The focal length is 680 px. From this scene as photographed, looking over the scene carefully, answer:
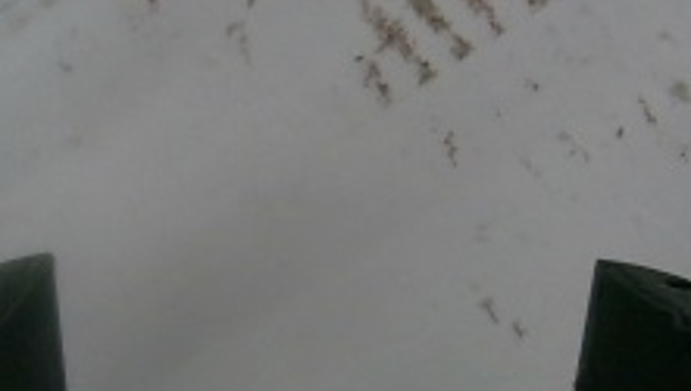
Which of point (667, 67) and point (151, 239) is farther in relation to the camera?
point (667, 67)

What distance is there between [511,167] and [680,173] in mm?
46

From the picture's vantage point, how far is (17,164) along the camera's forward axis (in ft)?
0.551

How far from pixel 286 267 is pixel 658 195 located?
0.334ft

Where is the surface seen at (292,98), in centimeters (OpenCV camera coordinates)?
(-1.4, -2.5, 18.0)

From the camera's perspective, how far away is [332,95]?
0.181 metres

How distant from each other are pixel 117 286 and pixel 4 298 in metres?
0.094

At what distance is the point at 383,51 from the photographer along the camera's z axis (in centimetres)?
18.3

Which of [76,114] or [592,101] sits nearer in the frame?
[76,114]

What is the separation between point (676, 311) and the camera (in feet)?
0.279

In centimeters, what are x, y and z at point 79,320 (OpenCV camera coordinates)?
(-7.0, 3.3, 17.1)

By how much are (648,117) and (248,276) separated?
0.115 m

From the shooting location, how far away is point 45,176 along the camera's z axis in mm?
169

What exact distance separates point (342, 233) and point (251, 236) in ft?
0.079

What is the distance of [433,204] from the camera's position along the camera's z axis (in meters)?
0.185

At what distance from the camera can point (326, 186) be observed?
0.181 m

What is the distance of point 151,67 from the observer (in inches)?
6.84

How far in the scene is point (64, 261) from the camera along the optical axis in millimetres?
170

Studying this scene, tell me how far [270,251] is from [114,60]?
6.4 centimetres

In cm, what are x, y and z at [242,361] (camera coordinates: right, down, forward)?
(-2.8, 4.4, 17.7)
